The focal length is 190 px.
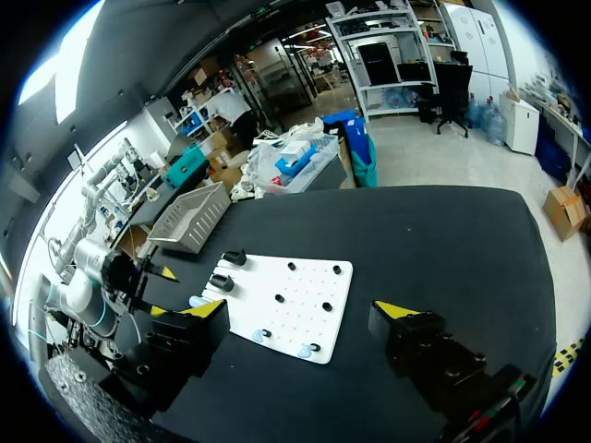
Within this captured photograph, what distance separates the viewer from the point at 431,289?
0.709 ft

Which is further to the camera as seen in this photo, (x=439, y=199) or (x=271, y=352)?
(x=439, y=199)

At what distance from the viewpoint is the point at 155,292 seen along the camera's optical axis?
18.77 inches

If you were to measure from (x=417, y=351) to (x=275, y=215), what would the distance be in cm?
43.5

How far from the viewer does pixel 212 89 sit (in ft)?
8.705

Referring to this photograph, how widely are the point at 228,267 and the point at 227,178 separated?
1632 millimetres

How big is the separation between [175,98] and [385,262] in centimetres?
567.1

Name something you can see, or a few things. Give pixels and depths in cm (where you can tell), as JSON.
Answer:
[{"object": "box", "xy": [189, 217]}, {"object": "board", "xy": [287, 295], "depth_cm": 29.9}]

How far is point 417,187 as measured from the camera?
344 mm

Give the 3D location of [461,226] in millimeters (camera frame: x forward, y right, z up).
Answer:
(248, 275, 9)

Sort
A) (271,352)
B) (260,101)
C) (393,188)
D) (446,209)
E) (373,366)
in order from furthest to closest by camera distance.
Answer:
(260,101) → (393,188) → (446,209) → (271,352) → (373,366)

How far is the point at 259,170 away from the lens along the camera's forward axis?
3.430 feet

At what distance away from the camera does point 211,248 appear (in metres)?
0.492

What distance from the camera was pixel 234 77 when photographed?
2.394m

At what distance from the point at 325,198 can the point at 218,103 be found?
2.535 metres

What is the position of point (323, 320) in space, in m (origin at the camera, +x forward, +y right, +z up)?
(0.249, 0.033, -0.124)

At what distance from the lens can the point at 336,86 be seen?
179.35 inches

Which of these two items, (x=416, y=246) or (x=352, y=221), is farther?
(x=352, y=221)
